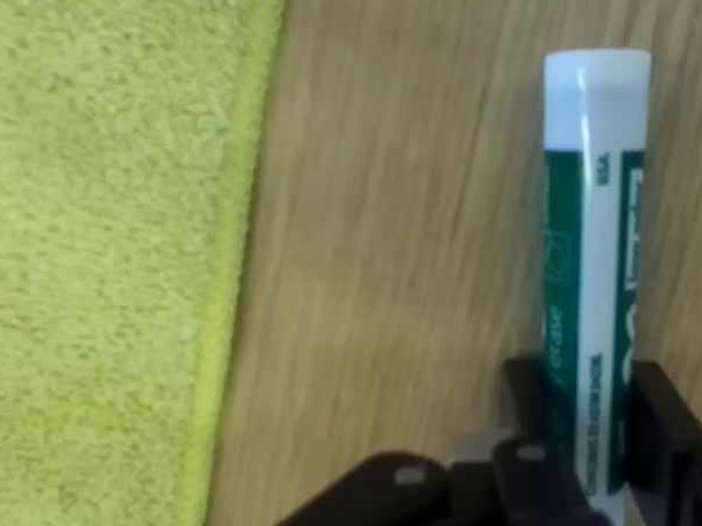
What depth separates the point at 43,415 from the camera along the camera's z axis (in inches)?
6.84

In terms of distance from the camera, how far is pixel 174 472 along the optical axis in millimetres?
175

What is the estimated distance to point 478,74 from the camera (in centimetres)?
16.1

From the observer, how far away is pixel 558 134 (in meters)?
0.14

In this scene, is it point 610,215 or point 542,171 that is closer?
point 610,215

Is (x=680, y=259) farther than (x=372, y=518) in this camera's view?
Yes

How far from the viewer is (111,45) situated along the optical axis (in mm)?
162

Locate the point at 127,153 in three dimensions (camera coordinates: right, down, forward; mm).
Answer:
(-41, -20, 164)

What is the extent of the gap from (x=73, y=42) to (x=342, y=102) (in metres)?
0.05

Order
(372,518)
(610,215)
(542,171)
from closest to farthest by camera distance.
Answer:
1. (372,518)
2. (610,215)
3. (542,171)

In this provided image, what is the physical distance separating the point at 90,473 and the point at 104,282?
39 mm

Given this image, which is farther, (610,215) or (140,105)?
(140,105)

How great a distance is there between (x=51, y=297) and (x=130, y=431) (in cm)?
3.1

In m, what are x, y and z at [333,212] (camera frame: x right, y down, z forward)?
(-0.003, -0.010, 0.166)

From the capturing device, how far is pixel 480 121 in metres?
0.16

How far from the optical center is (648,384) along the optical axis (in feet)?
0.50

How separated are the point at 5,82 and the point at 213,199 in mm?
42

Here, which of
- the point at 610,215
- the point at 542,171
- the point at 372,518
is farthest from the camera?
the point at 542,171

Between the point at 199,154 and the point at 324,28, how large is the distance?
1.31 inches

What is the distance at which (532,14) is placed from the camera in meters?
0.16

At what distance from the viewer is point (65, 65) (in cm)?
16.3

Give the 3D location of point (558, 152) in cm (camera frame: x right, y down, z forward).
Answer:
(3.6, -1.9, 14.5)

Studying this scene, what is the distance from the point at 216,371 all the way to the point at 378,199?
47 millimetres
